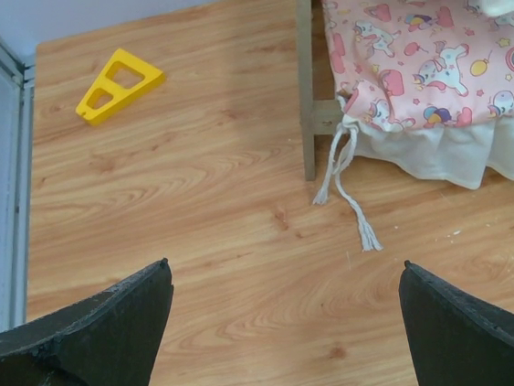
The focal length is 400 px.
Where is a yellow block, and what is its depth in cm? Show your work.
Pixel: (121, 95)
Endpoints: (101, 122), (143, 61)
Apparent size = √((143 − 101)² + (122 − 61)²) = 74 px
True size ≈ 11.2 cm
Distance from the camera = focal length × true size ÷ apparent size = 400 × 11.2 ÷ 74 = 60.5 cm
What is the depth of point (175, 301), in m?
0.457
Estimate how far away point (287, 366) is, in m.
0.420
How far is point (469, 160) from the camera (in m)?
0.418
